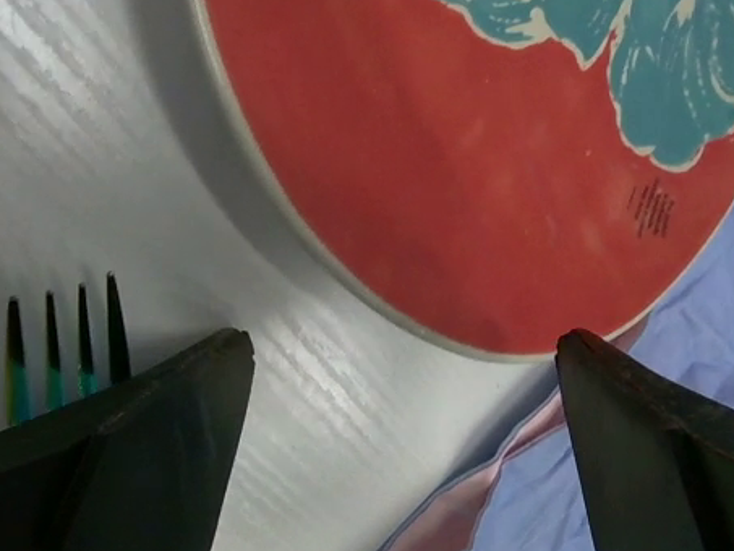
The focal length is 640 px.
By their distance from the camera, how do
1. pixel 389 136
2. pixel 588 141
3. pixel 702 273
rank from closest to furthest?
pixel 389 136 < pixel 588 141 < pixel 702 273

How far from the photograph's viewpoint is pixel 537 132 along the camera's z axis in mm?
177

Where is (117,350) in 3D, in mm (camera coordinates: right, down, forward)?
(-52, 16, 138)

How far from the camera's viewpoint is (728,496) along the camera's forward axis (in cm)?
6.7

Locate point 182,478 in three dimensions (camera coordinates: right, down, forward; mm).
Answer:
(-34, 37, 120)

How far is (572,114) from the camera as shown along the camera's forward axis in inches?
7.21

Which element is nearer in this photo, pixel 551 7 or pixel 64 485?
pixel 64 485

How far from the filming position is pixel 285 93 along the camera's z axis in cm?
12.7

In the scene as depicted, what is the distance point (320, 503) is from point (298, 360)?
0.04 metres

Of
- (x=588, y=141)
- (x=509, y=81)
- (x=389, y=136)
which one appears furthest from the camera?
(x=588, y=141)

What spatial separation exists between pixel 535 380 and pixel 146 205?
0.14m

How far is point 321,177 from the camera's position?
134mm

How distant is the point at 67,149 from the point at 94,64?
0.02m

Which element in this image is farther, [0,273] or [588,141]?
[588,141]

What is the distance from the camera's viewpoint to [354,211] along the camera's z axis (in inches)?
5.51

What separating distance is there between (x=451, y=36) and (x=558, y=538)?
0.600ft

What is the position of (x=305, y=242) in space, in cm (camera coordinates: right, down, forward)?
(-1.2, -0.7, 12.9)

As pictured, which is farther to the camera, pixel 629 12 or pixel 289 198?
pixel 629 12

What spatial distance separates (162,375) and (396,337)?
0.08m

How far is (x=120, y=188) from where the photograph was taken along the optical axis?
13.2 centimetres

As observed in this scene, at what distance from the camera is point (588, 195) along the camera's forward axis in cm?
19.0

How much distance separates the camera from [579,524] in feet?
0.78

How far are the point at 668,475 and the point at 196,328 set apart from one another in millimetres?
103
